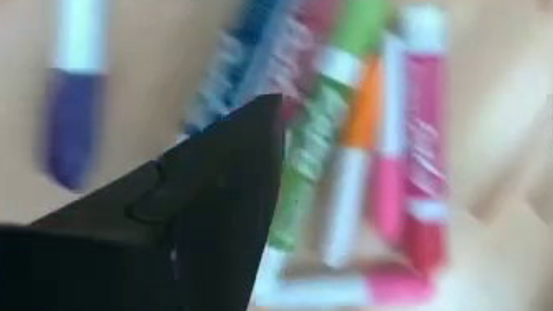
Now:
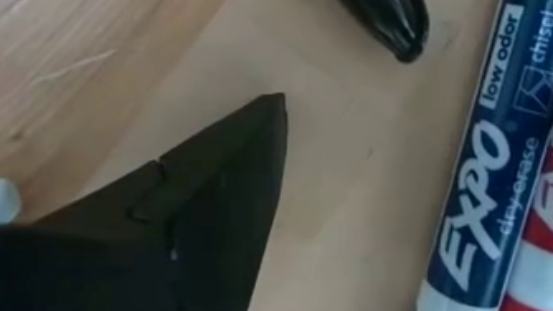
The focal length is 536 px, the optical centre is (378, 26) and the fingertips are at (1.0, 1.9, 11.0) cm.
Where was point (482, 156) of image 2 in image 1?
[224, 54]
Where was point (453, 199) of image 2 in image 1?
[200, 76]
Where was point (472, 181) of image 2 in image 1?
[216, 64]
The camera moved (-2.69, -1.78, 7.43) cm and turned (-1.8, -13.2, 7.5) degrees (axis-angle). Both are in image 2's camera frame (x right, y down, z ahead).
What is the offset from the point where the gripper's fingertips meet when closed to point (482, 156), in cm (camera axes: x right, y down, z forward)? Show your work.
Same point in image 1: (224, 54)
Lens distortion: small
With the camera's turn undone = (224, 54) rotated by (1.8, 13.2, -7.5) degrees = (355, 48)
Shift in x = 355 - 482 = -127 px
Pixels from centre = 355 - 378 = -23 px
Depth = (focal length · move right - pixels from centre · move ahead) / shift = (536 · (-2.69) - (-23) · 7.43) / (-127) = (-1441.84 - (-170.89)) / (-127) = -1270.95 / (-127) = 10.0 cm
Right of the camera = (x - centre x) · depth / focal length = (482 - 378) · 10.0 / 536 = 1.9 cm
Down from the camera = (y - centre y) · depth / focal length = (156 - 26) · 10.0 / 536 = 2.4 cm
From the fingertips = (right, down, depth) - fingertips = (1.9, 2.4, 10.0) - (1.0, 1.9, 11.0) = (0.9, 0.5, -1.0) cm
Between the fingers? yes
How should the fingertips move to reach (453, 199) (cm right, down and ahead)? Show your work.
Same point in image 1: (200, 76)
Lens distortion: small
With the camera's turn undone = (200, 76) rotated by (1.8, 13.2, -7.5) degrees = (336, 71)
Shift in y = 71 - 199 = -128 px
Pixels from centre = 71 - 26 = 45 px
Depth = (focal length · move down - pixels from centre · move ahead) / shift = (536 · (-1.78) - 45 · 7.43) / (-128) = (-954.08 - 334.35) / (-128) = -1288.43 / (-128) = 10.1 cm
Right of the camera = (x - centre x) · depth / focal length = (453 - 378) · 10.1 / 536 = 1.4 cm
Down from the camera = (y - centre y) · depth / focal length = (199 - 26) · 10.1 / 536 = 3.3 cm
From the fingertips = (right, down, depth) - fingertips = (1.4, 3.3, 10.1) - (1.0, 1.9, 11.0) = (0.4, 1.4, -0.9) cm
Between the fingers? yes
